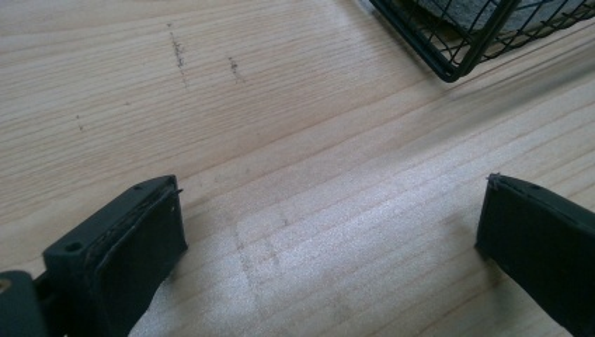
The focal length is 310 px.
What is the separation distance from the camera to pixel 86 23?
0.14 metres

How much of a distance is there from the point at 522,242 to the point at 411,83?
2.91 inches

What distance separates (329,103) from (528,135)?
7.5 cm

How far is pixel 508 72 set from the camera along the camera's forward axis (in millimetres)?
127

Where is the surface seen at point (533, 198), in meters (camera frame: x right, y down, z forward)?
(0.054, 0.007, 0.069)

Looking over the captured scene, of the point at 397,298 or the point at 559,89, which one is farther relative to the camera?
the point at 559,89

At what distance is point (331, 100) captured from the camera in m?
0.12

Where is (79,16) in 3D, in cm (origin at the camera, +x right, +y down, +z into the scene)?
(-10.4, -7.3, 14.4)

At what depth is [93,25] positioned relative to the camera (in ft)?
0.46

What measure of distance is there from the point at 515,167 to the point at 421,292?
58 millimetres

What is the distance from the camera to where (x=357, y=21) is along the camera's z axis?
141 millimetres

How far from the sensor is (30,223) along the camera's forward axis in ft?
0.33

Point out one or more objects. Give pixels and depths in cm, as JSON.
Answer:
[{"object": "basket", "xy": [449, 63], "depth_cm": 11.1}]

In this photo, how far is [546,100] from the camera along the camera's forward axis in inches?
4.72

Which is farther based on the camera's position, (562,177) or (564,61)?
(564,61)

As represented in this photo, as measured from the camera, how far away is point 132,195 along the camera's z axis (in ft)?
0.23

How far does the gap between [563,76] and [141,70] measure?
0.580ft
